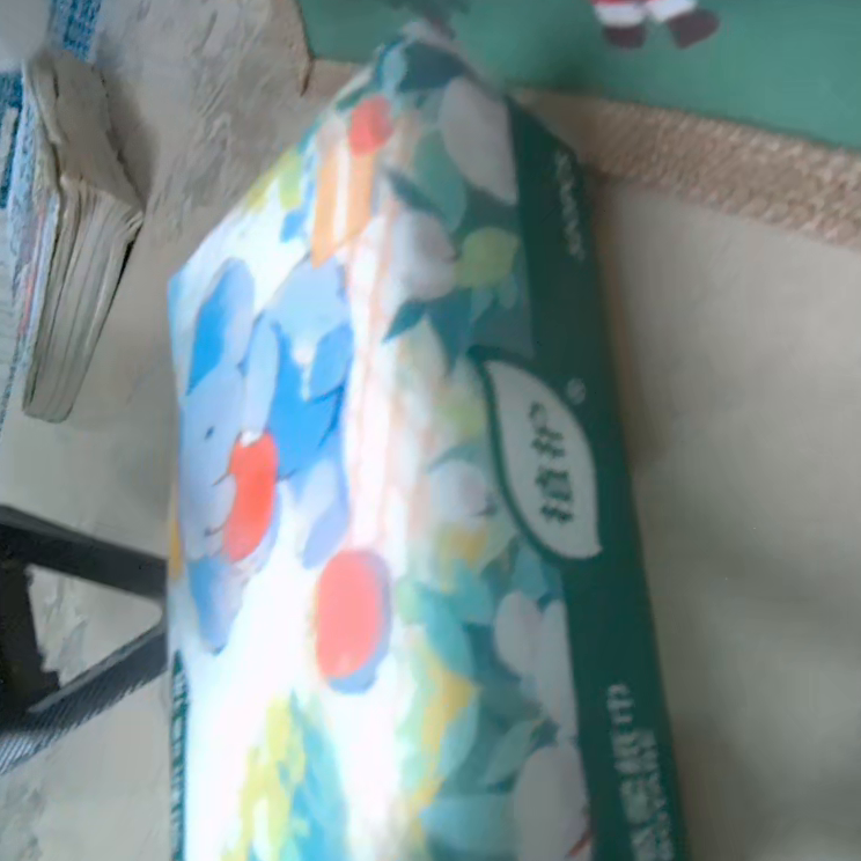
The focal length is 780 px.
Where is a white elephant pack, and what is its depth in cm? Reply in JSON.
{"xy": [419, 731], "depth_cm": 10.7}
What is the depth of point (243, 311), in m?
0.15
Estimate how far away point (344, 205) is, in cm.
13.3
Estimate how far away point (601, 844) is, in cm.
11.2
